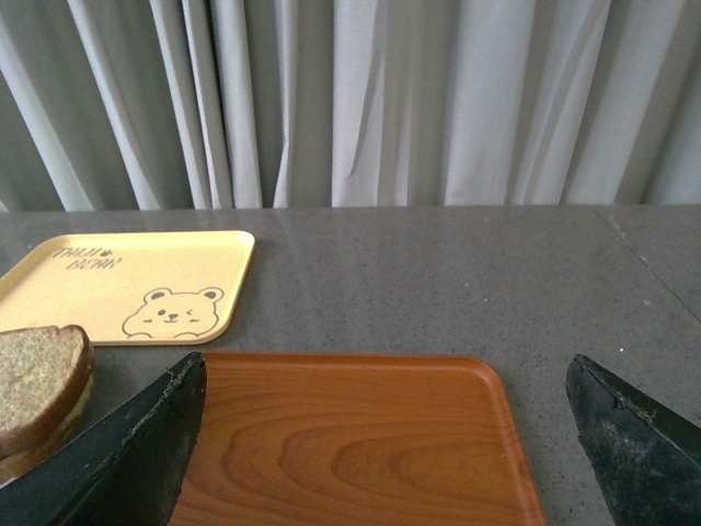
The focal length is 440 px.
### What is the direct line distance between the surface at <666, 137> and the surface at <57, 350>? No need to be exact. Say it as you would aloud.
eighty-three centimetres

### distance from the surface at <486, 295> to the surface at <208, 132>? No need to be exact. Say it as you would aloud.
forty-five centimetres

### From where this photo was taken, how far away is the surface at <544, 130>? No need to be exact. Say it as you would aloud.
sixty-two centimetres

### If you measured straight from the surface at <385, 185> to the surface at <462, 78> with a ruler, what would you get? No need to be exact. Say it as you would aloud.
nineteen centimetres

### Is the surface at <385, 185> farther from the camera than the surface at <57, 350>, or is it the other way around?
the surface at <385, 185>

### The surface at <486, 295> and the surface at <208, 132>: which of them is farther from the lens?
the surface at <208, 132>

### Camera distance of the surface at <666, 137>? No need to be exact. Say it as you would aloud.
sixty-six centimetres

